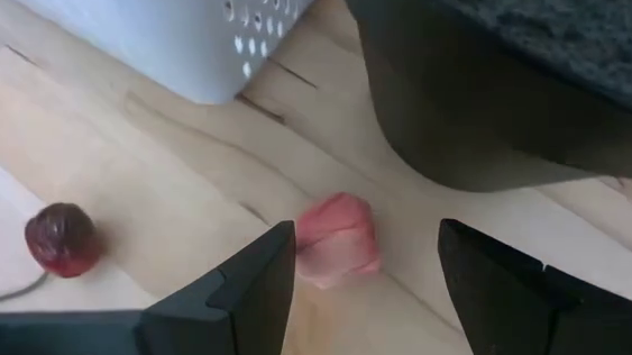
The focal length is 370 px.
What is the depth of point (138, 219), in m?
0.137
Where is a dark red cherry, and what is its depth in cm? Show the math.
Pixel: (62, 239)
Edges: (43, 208), (83, 273)
Apparent size = √((83 - 43)² + (273 - 208)²) = 76 px
Actual size ≈ 2.5 cm
Distance = focal length × actual size / apparent size = 370 × 2.5 / 76 = 12.2 cm
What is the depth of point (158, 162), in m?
0.144
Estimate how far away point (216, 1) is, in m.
0.103
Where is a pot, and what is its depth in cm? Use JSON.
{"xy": [512, 91], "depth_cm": 5.4}
